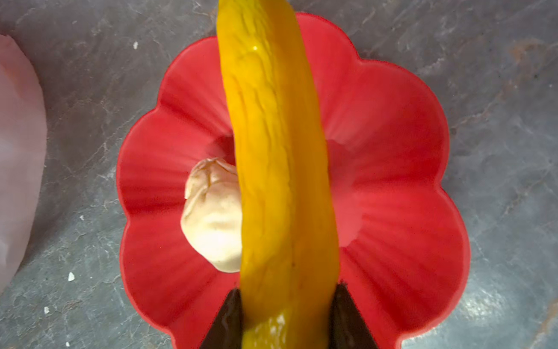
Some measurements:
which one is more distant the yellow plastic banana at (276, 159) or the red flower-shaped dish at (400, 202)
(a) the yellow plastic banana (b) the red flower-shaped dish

b

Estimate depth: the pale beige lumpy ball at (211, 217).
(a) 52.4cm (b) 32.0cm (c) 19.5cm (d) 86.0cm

c

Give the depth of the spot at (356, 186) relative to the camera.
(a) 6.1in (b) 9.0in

b

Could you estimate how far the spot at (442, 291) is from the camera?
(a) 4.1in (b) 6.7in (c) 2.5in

b

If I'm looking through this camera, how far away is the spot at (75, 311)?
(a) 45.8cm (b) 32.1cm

b

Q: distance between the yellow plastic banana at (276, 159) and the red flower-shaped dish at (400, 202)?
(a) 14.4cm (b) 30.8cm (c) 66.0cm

a

